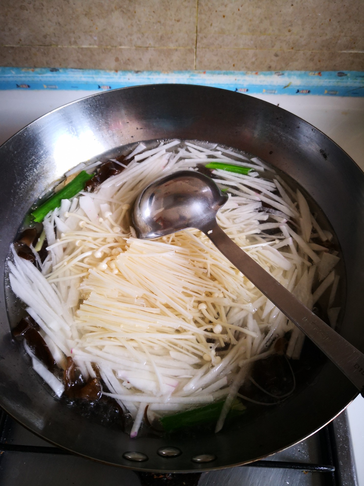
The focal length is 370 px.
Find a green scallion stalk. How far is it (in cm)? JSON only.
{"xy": [200, 415], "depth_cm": 29.5}
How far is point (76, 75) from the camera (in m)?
0.461
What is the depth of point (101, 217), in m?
0.398
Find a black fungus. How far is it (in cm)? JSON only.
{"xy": [35, 341], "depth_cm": 31.9}
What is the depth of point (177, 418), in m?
0.292
